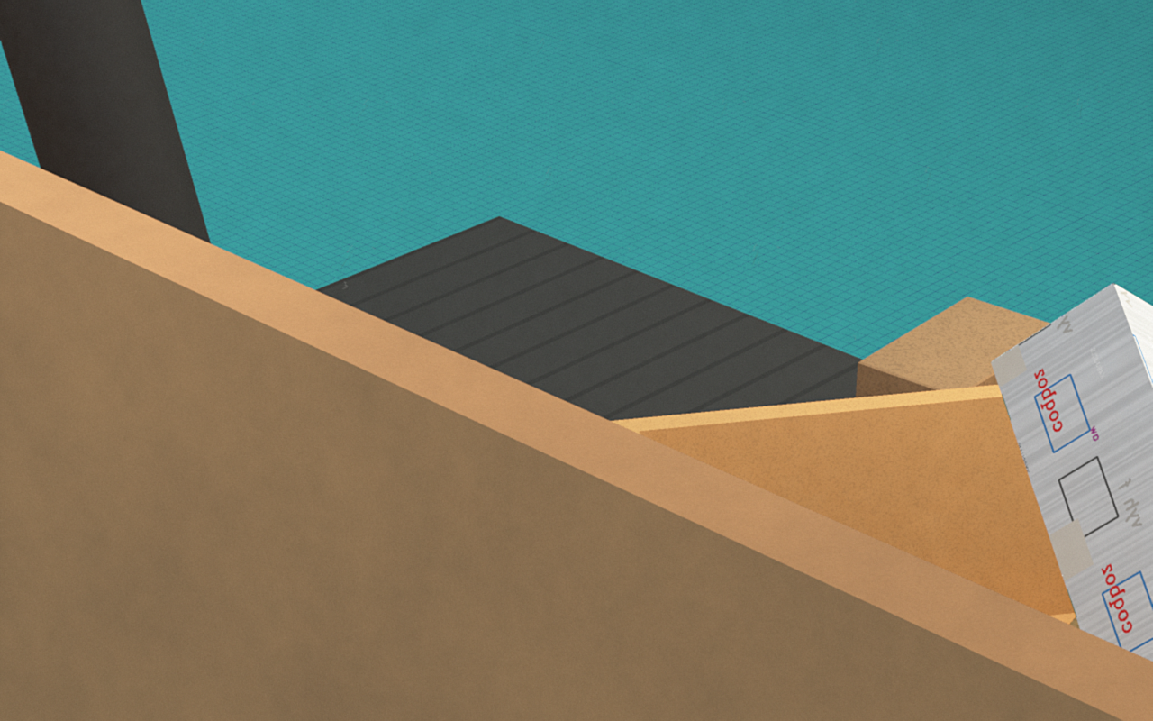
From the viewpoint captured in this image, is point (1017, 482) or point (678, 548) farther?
point (1017, 482)

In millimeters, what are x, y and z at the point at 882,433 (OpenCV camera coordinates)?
(134, 32, 1206)

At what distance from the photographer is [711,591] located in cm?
54.5

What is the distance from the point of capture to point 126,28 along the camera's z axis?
41.21 inches

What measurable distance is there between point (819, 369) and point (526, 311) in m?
0.18

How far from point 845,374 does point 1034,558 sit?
265 mm

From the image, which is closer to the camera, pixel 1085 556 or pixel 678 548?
pixel 678 548

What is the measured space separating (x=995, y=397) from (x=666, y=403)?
11.35 inches

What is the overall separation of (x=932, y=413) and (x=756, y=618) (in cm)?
68.0

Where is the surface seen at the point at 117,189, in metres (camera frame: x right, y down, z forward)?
(-0.178, -0.066, 1.063)

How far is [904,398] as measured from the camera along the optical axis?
1.21 metres

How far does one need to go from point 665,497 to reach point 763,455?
649 mm

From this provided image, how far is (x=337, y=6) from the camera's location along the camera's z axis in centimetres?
396.7

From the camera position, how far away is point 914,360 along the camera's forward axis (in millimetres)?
1298

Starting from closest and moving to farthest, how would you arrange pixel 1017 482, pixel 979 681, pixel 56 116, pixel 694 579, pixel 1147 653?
pixel 979 681
pixel 694 579
pixel 1147 653
pixel 56 116
pixel 1017 482

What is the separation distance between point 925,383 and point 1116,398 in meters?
0.27

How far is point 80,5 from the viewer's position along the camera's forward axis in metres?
1.03

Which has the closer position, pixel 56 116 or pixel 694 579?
pixel 694 579

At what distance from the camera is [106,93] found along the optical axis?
1047 mm

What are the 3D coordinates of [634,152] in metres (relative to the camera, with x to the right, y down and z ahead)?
(0.074, -0.263, 3.479)

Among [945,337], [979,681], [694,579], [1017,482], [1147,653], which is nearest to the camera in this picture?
[979,681]

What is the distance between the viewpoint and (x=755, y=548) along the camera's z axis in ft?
1.75

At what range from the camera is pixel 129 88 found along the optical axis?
1.05 m
